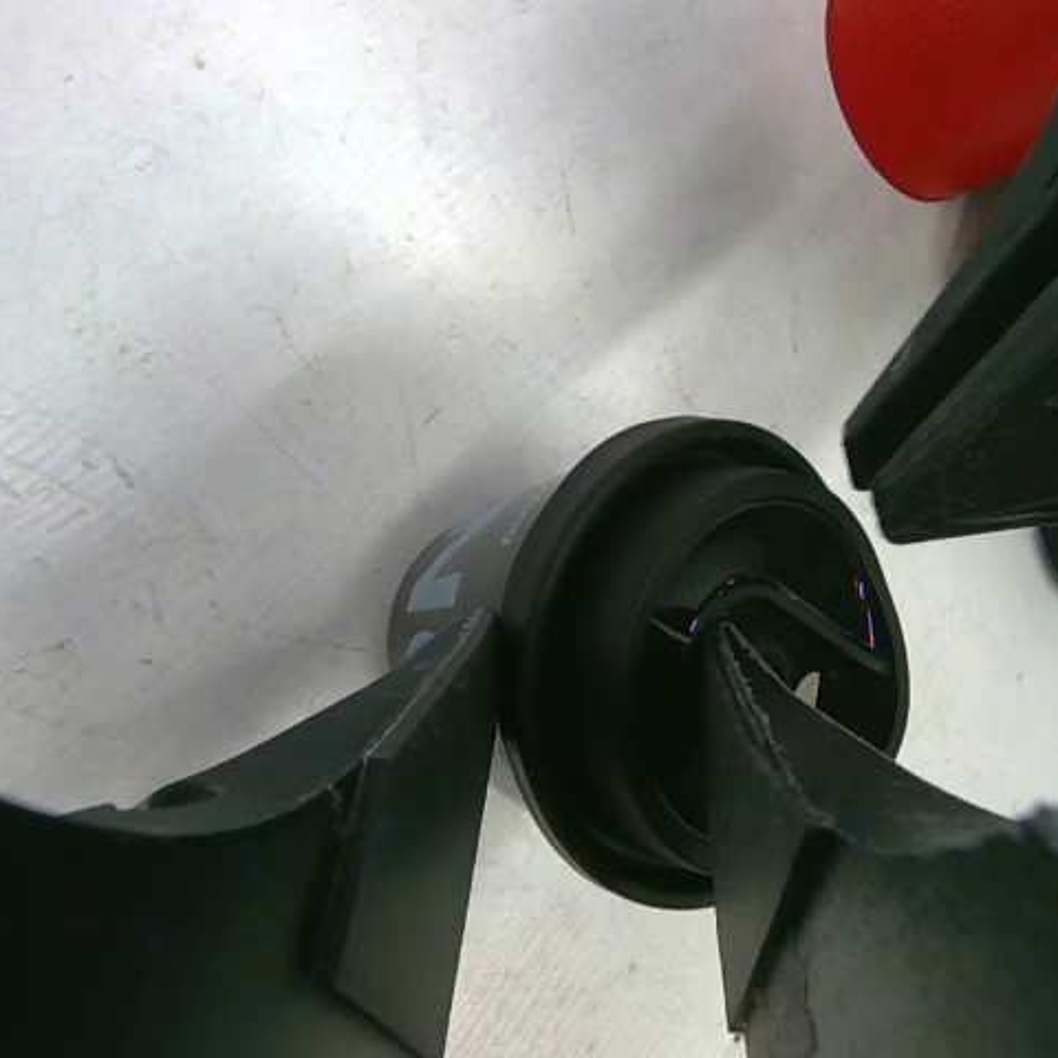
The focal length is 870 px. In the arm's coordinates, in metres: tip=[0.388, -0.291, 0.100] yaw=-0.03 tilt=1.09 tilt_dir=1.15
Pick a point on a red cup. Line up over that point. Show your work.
Red cup: pixel (944, 82)
Going straight down, the gripper lands at: (594, 638)
Offset right in the image: about 0.181 m
Offset up in the image: about 0.195 m
Image right, in the arm's axes = (cos(yaw), sin(yaw)) = (cos(-0.03), sin(-0.03)) = (1.000, -0.030)
Image up, in the arm's axes = (-sin(yaw), cos(yaw)) = (0.030, 1.000)
Move = offset right * image right + offset up * image up = 0.181 * (1.000, -0.030) + 0.195 * (0.030, 1.000) = (0.187, 0.190) m
Goal = tip + move = (0.388, -0.291) + (0.187, 0.190) = (0.575, -0.101) m
Length of the move = sqrt(0.187^2 + 0.190^2) = 0.267 m
Lined up to begin with (within 0.02 m)? 0.267 >= 0.02, so no
